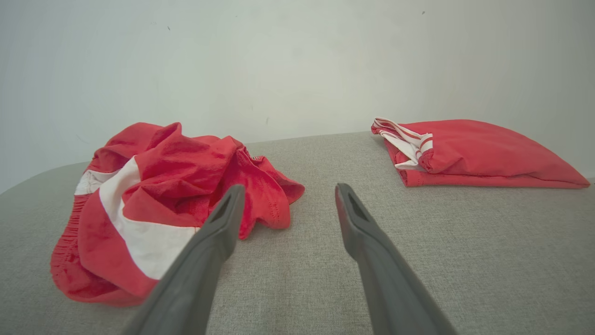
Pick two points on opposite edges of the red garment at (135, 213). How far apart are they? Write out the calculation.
True size: about 18.9 cm
Edge pixels: (51, 257), (249, 155)
Size in pixels = sqrt((249 - 51)^2 + (257 - 155)^2) = 223 px
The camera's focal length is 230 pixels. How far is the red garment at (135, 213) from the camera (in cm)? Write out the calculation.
Depth = focal length * true size / size in pixels = 230 * 18.9 / 223 = 19.5 cm
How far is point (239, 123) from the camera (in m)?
0.627
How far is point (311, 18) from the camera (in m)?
0.507
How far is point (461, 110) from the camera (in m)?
0.587
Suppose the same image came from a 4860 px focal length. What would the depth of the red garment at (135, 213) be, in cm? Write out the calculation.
Depth = focal length * true size / size in pixels = 4860 * 18.9 / 223 = 411.9 cm
